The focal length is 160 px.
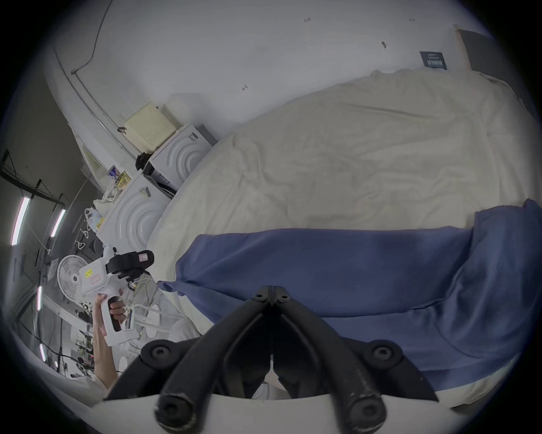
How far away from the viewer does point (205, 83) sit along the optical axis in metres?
0.93

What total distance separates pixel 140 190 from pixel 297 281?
1211 mm

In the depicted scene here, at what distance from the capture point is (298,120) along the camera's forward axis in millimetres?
493

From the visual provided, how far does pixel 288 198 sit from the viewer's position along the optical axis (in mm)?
284

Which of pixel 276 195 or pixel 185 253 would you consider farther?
pixel 185 253

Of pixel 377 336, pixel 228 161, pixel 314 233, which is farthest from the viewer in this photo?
pixel 228 161

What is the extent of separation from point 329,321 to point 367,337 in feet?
0.13

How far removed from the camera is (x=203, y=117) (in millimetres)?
1249

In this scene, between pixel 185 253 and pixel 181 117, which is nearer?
pixel 185 253

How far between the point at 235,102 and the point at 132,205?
1.09 meters

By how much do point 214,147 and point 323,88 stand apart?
92.5 cm

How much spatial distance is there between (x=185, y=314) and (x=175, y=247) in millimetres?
241

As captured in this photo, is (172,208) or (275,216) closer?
(275,216)

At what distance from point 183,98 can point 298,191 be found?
160.7 cm

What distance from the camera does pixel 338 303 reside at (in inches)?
5.03

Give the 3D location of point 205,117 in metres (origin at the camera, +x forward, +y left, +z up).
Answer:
(1.252, 0.624, 0.941)

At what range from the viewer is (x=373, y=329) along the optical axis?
95mm

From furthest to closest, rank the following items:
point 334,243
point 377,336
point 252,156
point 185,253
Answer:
point 252,156 > point 185,253 > point 334,243 > point 377,336

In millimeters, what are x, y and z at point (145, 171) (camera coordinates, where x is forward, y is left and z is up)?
(959, 967, 352)

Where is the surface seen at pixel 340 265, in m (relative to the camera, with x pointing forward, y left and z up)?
(0.149, -0.071, -0.050)

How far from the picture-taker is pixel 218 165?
0.69 meters

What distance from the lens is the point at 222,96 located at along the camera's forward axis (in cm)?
102.1

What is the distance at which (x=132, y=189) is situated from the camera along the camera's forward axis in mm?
830
